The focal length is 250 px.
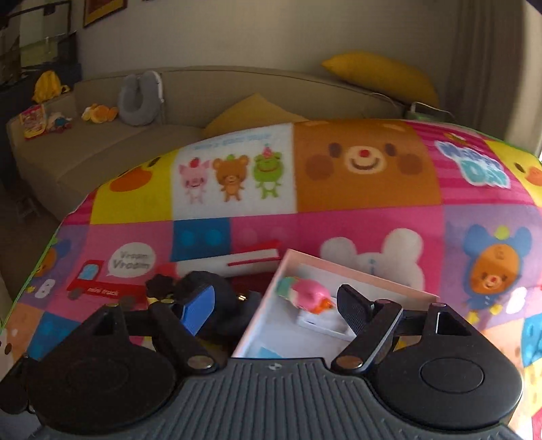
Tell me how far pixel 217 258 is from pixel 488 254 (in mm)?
369

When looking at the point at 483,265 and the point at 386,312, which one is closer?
the point at 386,312

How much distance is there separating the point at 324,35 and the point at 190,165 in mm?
924

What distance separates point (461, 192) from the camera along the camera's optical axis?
0.26 metres

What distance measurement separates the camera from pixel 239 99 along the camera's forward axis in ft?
3.09

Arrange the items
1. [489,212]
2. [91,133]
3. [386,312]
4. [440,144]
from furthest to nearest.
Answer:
[91,133] > [440,144] > [489,212] > [386,312]

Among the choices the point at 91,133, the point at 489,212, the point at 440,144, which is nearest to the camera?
the point at 489,212

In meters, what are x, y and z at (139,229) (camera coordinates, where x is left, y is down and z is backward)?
(0.226, 0.002, -0.386)

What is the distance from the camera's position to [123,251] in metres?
0.37

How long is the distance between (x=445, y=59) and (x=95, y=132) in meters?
1.72

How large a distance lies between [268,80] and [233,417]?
1012mm

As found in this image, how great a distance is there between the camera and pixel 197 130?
3.490 ft

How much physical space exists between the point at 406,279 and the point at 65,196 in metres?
1.14

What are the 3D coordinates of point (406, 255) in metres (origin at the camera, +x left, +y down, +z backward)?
(-0.170, 0.035, -0.291)

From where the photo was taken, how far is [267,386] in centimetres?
4.9

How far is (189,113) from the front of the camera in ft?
3.51

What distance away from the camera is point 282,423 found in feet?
0.12

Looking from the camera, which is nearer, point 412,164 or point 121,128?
point 412,164

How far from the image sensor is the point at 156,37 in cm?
106.1

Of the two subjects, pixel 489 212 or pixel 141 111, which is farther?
pixel 141 111

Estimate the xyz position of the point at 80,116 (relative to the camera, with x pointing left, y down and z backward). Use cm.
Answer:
(137.2, -79.5, -127.6)

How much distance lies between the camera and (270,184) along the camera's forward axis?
0.35m

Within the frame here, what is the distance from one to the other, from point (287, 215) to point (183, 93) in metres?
1.02
